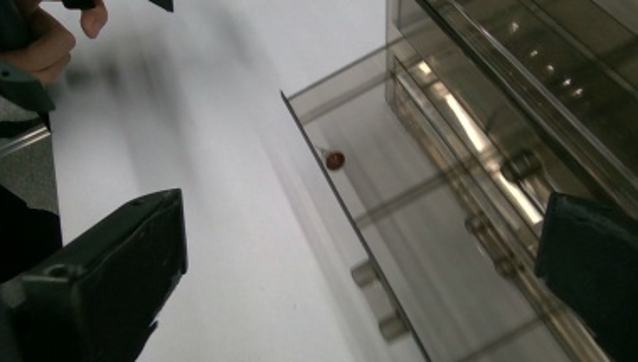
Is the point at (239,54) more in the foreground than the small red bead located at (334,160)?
No
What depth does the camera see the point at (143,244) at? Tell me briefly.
Somewhere near 0.071 m.
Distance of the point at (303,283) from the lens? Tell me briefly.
Looks like 0.216 m.
